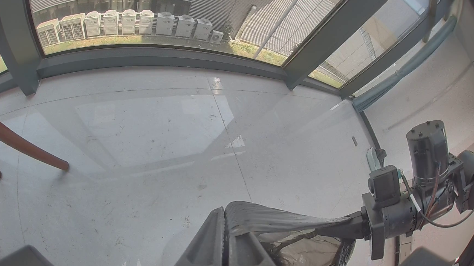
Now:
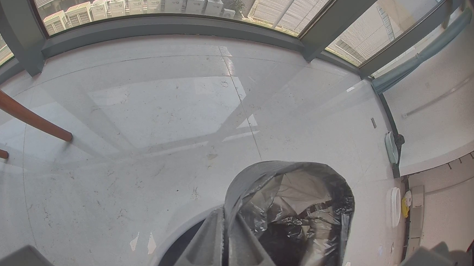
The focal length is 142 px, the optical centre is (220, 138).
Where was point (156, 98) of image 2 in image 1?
[149, 131]
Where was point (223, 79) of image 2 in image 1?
[211, 112]
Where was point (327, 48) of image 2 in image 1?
[310, 75]
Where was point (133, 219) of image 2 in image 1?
[130, 246]
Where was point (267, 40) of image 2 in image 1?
[252, 70]
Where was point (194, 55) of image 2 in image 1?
[184, 88]
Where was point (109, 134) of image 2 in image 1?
[105, 165]
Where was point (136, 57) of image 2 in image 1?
[130, 88]
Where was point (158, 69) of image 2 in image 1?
[151, 102]
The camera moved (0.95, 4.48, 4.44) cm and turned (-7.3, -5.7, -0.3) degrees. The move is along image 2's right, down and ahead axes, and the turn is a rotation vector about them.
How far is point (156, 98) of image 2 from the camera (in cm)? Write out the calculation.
Same point in image 1: (149, 131)
Lens distortion: too large to triangulate
Estimated depth ≈ 41.2 cm
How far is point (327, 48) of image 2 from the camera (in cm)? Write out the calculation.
Same point in image 1: (310, 75)
Lens distortion: too large to triangulate
Estimated depth ≈ 90.0 cm
